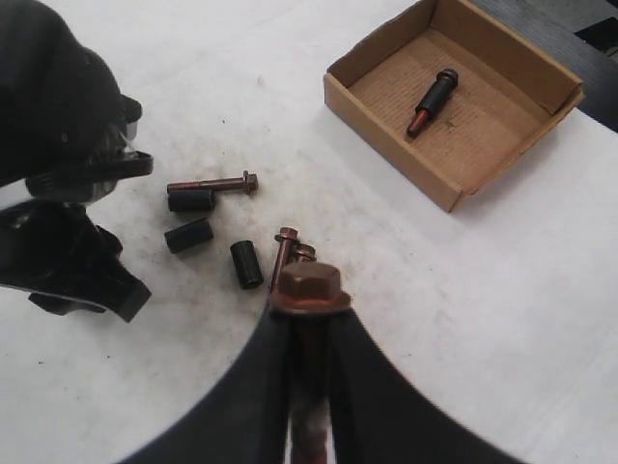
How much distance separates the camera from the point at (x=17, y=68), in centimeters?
About 17.6 cm
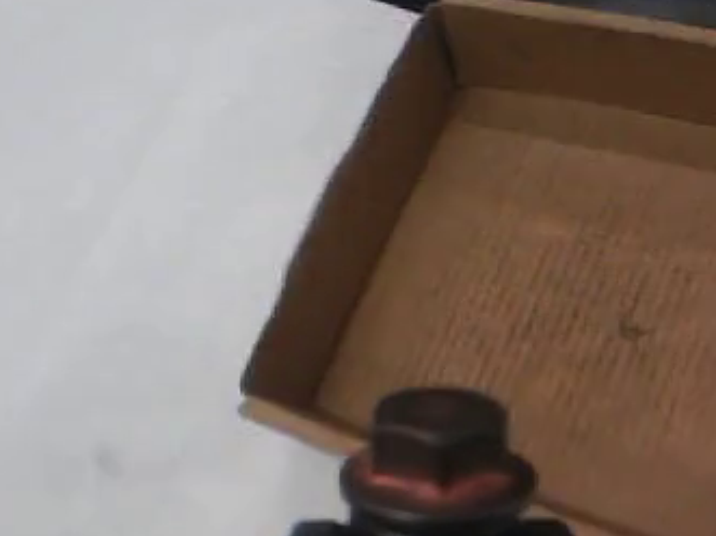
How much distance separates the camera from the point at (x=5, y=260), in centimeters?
About 40.9 cm
